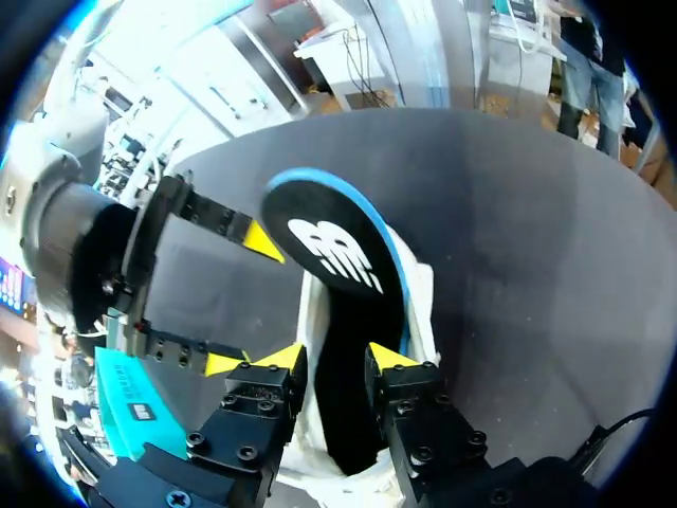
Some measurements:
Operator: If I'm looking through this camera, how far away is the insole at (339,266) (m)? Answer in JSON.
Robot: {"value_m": 0.120}
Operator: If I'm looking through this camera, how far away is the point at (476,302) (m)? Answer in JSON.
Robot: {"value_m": 0.175}
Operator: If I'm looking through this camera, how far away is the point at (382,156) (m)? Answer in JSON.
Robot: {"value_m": 0.269}
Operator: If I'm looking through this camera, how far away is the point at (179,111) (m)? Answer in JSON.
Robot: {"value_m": 1.259}
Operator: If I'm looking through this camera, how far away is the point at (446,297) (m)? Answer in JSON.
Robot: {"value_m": 0.188}
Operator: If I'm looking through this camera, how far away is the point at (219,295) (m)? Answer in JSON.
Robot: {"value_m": 0.303}
